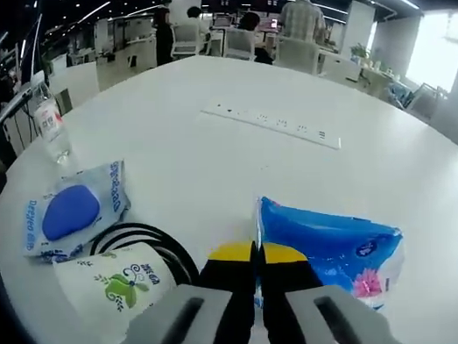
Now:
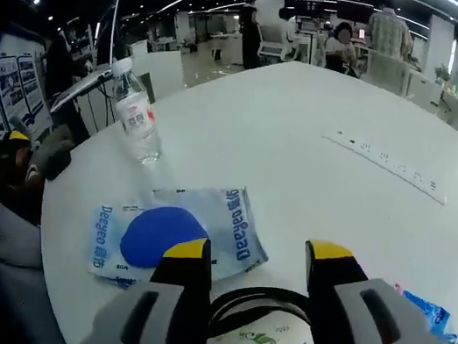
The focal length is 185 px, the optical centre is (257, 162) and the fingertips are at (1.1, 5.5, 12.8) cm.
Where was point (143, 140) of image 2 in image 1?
[54, 141]
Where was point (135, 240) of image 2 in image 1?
[51, 219]
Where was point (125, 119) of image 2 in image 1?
[41, 123]
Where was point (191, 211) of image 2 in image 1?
[86, 184]
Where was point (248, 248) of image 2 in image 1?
[119, 199]
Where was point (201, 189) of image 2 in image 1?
[94, 168]
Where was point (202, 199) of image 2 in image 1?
[94, 174]
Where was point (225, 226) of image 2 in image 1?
[107, 188]
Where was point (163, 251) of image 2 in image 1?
[69, 222]
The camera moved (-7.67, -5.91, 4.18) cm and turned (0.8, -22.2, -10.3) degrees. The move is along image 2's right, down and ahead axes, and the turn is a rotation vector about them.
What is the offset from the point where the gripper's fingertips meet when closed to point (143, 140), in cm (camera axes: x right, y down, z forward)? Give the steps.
In image 1: (54, 141)
Lens distortion: too large to triangulate
Depth by eye ≈ 25.2 cm
Right of the camera ≈ -18.2 cm
Down from the camera ≈ -3.4 cm
From the fingertips = (right, down, depth) − fingertips = (-18.2, -3.4, 25.2) − (1.1, 5.5, 12.8) = (-19.3, -8.9, 12.4) cm
Would closing now pinch that exact spot? no
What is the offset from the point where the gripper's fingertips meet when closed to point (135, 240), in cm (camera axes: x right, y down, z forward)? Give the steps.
In image 1: (51, 219)
Lens distortion: too large to triangulate
Depth by eye ≈ 16.4 cm
Right of the camera ≈ -14.0 cm
Down from the camera ≈ 8.9 cm
From the fingertips = (right, down, depth) − fingertips = (-14.0, 8.9, 16.4) − (1.1, 5.5, 12.8) = (-15.1, 3.4, 3.6) cm
Would closing now pinch that exact spot? no
